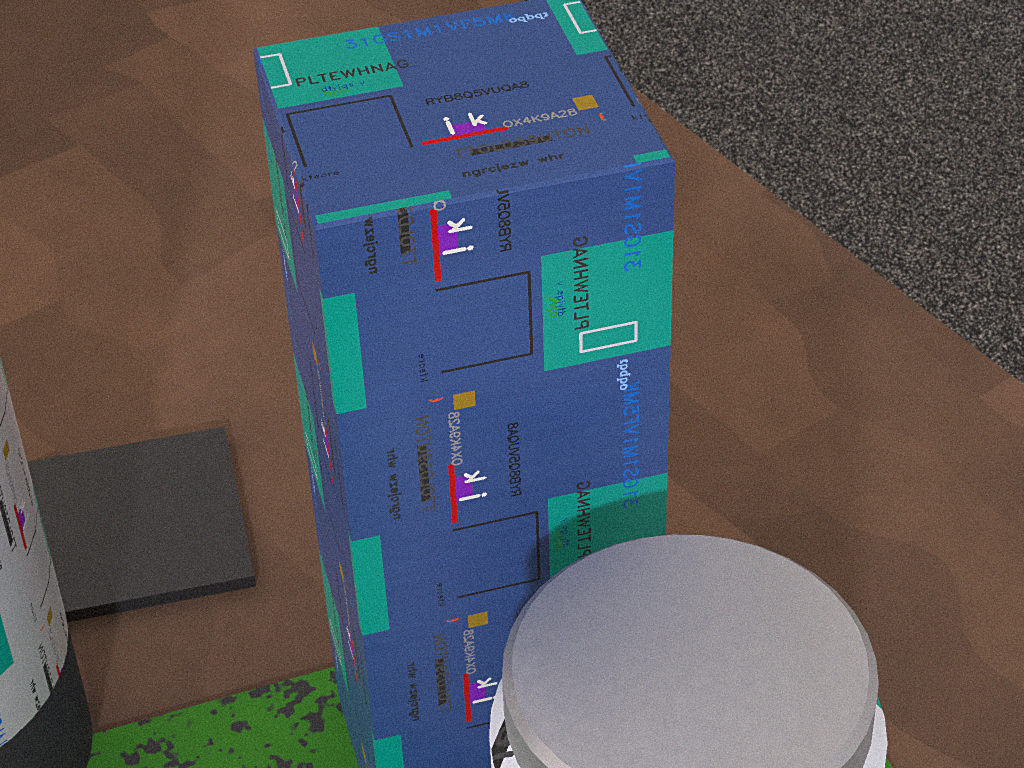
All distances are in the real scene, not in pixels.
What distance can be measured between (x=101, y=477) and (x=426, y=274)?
0.269 m

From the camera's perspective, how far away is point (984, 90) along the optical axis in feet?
7.096

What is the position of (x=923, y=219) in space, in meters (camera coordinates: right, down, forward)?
(0.391, -0.156, 2.004)

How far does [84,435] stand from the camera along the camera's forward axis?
2.219ft

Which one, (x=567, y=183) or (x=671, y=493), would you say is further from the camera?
(x=671, y=493)

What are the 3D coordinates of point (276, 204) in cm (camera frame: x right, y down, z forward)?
(-5.2, -4.0, 46.9)

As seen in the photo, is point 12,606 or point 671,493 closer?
point 12,606

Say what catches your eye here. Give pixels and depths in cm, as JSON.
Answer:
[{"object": "tile", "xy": [143, 523], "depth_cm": 63.9}]

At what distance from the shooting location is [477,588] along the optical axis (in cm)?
47.7

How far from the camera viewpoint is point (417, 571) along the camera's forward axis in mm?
468

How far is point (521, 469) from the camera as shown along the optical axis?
1.498ft

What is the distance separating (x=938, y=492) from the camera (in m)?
0.645

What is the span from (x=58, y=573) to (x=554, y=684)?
0.254 metres

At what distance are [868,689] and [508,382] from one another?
96 millimetres

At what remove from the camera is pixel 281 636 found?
609mm

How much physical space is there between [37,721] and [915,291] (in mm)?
1480

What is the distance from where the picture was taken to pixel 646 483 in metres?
0.470
